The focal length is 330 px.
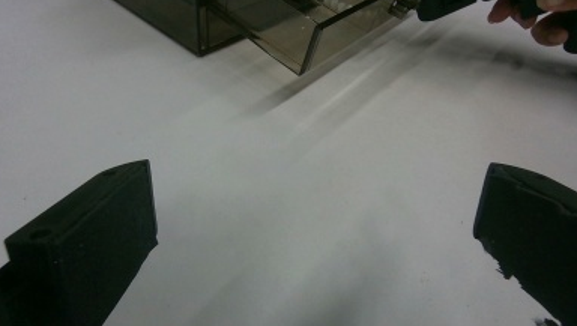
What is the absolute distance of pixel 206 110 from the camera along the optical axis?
0.191 metres

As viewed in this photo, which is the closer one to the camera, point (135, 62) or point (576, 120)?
point (135, 62)

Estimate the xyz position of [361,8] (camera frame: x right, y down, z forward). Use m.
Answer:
(0.041, -0.088, 0.185)

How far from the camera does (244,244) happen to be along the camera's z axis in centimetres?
14.1

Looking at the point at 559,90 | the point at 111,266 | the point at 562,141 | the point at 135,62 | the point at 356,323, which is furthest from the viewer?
the point at 559,90

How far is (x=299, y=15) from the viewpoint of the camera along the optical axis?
162 millimetres

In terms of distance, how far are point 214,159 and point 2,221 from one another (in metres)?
0.090

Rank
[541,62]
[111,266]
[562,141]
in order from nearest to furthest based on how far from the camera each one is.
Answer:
[111,266]
[562,141]
[541,62]

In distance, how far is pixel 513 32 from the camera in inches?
13.60

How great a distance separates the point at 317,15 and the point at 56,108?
221 mm

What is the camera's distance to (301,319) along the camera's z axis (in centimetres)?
12.5

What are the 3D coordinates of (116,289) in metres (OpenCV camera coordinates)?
(-0.039, 0.028, 0.072)

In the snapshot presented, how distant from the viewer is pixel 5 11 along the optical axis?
222 millimetres

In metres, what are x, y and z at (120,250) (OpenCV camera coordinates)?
(-0.038, 0.020, 0.073)

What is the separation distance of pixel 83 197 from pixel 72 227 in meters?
0.011

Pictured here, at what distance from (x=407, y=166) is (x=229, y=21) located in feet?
0.449

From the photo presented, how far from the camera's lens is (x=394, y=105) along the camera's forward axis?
0.225 m

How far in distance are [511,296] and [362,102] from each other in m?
0.134

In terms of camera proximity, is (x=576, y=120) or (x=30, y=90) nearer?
(x=30, y=90)

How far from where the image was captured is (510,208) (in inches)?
2.97

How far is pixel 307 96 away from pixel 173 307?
0.147 metres

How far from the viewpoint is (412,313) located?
134 millimetres

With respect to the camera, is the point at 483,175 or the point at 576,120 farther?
the point at 576,120
